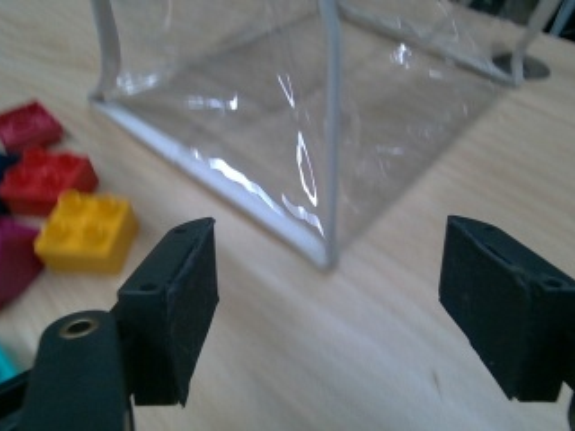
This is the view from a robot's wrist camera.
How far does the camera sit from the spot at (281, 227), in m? 0.202
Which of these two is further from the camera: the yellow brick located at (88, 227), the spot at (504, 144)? spot at (504, 144)
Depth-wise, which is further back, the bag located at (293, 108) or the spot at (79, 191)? bag located at (293, 108)
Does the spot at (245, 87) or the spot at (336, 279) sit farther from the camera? spot at (245, 87)
